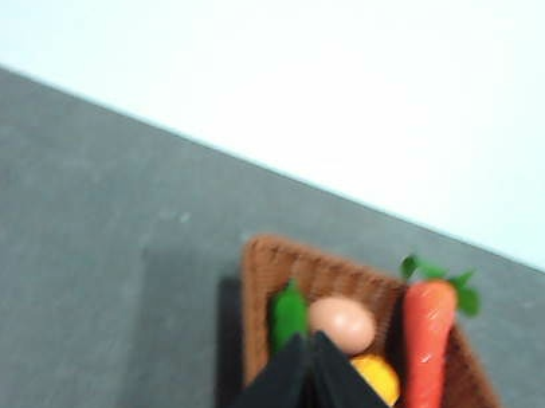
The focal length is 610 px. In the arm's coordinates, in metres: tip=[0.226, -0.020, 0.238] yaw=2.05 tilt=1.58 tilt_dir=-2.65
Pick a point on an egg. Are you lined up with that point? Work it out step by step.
Egg: at (342, 318)
Spot straight below the gripper: below the image
Error right in the image ≈ 0.094 m
Error up in the image ≈ 0.317 m
Image right, in the arm's axes = (cos(yaw), sin(yaw)) = (cos(2.05), sin(2.05)) = (-0.461, 0.887)
Image up, in the arm's axes = (-sin(yaw), cos(yaw)) = (-0.887, -0.461)
Move = error right · image right + error up · image up = 0.094 · (-0.461, 0.887) + 0.317 · (-0.887, -0.461) = (-0.325, -0.063) m
New position = tip + move = (0.226, -0.020) + (-0.325, -0.063) = (-0.099, -0.083) m
Distance to move = √((-0.325)² + (-0.063)²) = 0.331 m
Lined up (within 0.02 m)? 0.331 ≥ 0.02, so no
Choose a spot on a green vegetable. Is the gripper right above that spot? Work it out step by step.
Green vegetable: at (289, 314)
Spot straight below the gripper: below the image
Error right in the image ≈ 0.049 m
Error up in the image ≈ 0.296 m
Image right, in the arm's axes = (cos(yaw), sin(yaw)) = (cos(2.05), sin(2.05)) = (-0.461, 0.887)
Image up, in the arm's axes = (-sin(yaw), cos(yaw)) = (-0.887, -0.461)
Move = error right · image right + error up · image up = 0.049 · (-0.461, 0.887) + 0.296 · (-0.887, -0.461) = (-0.285, -0.093) m
New position = tip + move = (0.226, -0.020) + (-0.285, -0.093) = (-0.059, -0.113) m
Distance to move = √((-0.285)² + (-0.093)²) = 0.300 m
Lined up (within 0.02 m)? 0.300 ≥ 0.02, so no
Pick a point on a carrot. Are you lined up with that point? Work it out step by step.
Carrot: at (431, 301)
Spot straight below the gripper: below the image
Error right in the image ≈ 0.161 m
Error up in the image ≈ 0.340 m
Image right, in the arm's axes = (cos(yaw), sin(yaw)) = (cos(2.05), sin(2.05)) = (-0.461, 0.887)
Image up, in the arm's axes = (-sin(yaw), cos(yaw)) = (-0.887, -0.461)
Move = error right · image right + error up · image up = 0.161 · (-0.461, 0.887) + 0.340 · (-0.887, -0.461) = (-0.376, -0.014) m
New position = tip + move = (0.226, -0.020) + (-0.376, -0.014) = (-0.150, -0.034) m
Distance to move = √((-0.376)² + (-0.014)²) = 0.376 m
Lined up (within 0.02 m)? 0.376 ≥ 0.02, so no
